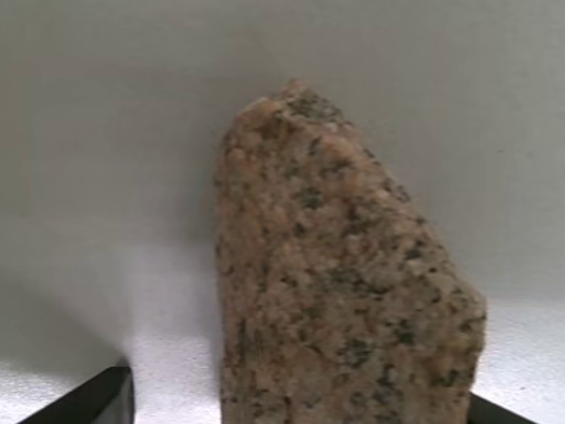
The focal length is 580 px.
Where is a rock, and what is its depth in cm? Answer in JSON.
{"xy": [353, 321], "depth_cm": 7.6}
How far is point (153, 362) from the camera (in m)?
0.111
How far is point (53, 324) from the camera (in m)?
0.106
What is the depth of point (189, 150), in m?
0.097
